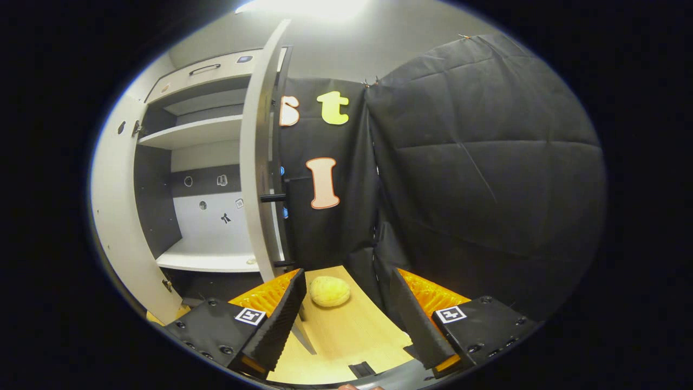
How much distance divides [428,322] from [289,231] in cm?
89.7

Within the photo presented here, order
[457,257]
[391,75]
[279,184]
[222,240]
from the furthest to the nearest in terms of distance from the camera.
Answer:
1. [391,75]
2. [457,257]
3. [222,240]
4. [279,184]

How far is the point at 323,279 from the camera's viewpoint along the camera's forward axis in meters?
0.660

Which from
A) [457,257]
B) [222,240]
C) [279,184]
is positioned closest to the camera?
[279,184]

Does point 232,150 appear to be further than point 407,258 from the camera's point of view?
No

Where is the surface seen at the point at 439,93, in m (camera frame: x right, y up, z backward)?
(0.370, 0.490, -0.512)

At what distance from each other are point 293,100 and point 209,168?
0.694m

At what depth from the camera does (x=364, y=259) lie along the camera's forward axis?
1024 millimetres

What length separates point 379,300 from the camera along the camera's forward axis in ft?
3.233

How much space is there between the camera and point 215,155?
381 mm

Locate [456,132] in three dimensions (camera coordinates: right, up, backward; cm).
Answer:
(38.8, 27.4, -49.7)

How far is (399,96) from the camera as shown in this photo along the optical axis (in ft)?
2.337

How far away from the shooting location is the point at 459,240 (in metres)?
0.538

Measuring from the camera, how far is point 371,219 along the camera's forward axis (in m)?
0.998

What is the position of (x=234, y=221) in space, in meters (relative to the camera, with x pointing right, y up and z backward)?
(-0.350, -0.078, -0.451)

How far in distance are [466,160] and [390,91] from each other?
0.614 m

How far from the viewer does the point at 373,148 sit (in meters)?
0.971

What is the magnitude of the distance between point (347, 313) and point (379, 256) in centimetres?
48.1

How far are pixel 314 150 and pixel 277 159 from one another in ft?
1.925

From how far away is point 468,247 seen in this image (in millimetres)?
500

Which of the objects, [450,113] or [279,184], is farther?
[450,113]

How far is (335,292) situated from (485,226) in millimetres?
607

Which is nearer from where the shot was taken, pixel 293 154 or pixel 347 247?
pixel 293 154
